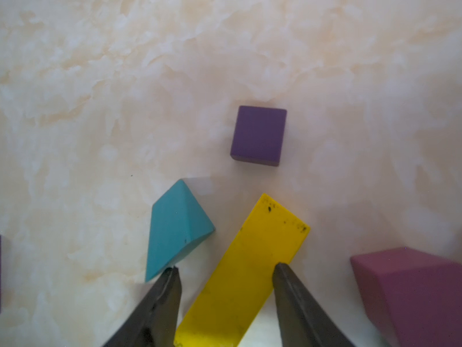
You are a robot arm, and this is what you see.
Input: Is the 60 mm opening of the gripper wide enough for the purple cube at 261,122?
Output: yes
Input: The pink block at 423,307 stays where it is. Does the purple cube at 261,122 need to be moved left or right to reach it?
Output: right
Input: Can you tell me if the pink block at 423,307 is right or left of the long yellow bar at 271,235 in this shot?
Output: right
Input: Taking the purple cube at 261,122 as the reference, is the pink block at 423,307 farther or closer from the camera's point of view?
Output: closer
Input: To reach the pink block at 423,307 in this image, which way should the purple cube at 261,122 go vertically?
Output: down
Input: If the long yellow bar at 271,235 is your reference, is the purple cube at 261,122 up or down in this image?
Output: up
